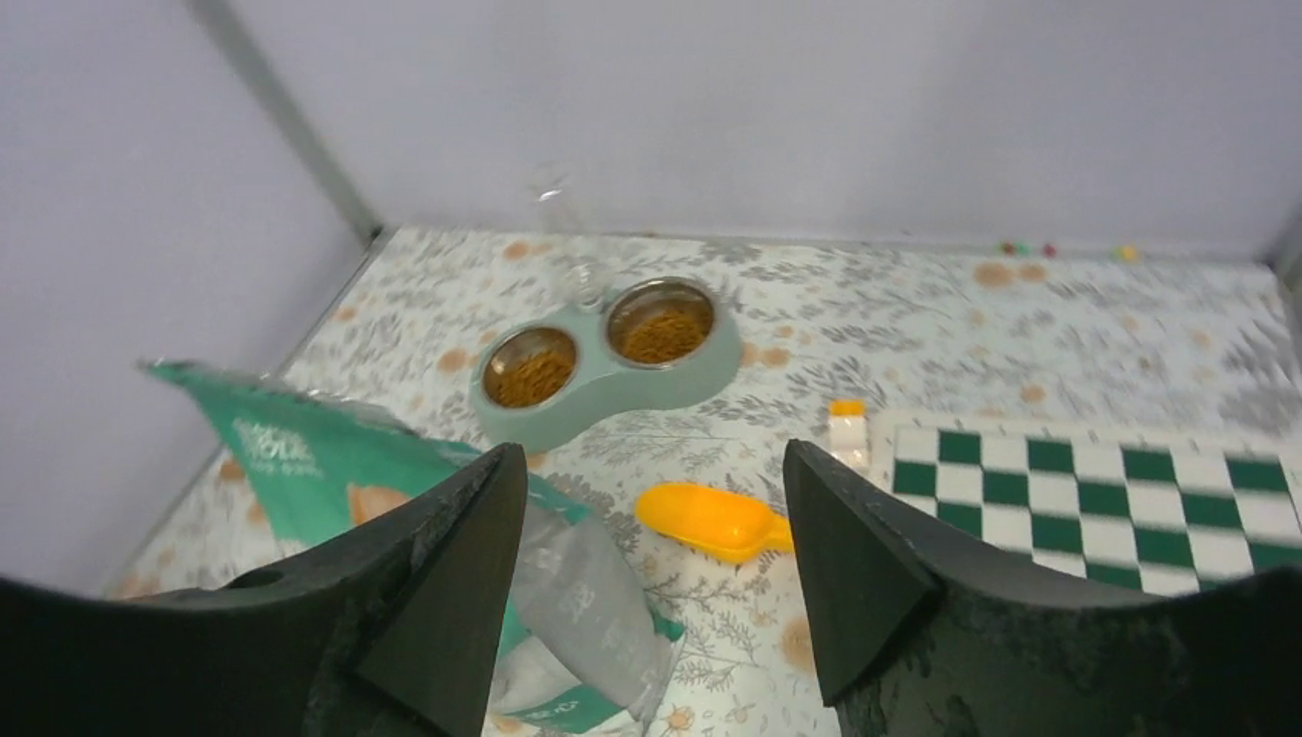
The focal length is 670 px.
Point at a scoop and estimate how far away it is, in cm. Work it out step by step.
Location: (716, 521)
Opposite edges: (706, 552), (726, 492)
Apparent span = sqrt((726 - 706)^2 + (552 - 492)^2) = 63 px
Real span: about 5.4 cm
Distance from the camera = focal length * real span / apparent span = 670 * 5.4 / 63 = 57.4 cm
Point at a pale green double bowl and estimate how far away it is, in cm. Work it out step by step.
Location: (616, 384)
Opposite edges: (471, 404), (734, 322)
Apparent span = sqrt((734 - 471)^2 + (404 - 322)^2) = 275 px
Real span: about 29.3 cm
Distance from the camera = focal length * real span / apparent span = 670 * 29.3 / 275 = 71.4 cm
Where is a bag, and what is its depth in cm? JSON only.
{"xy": [337, 461], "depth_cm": 34.6}
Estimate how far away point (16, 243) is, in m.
0.683
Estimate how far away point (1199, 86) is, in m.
0.580
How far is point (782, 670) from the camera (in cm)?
52.6
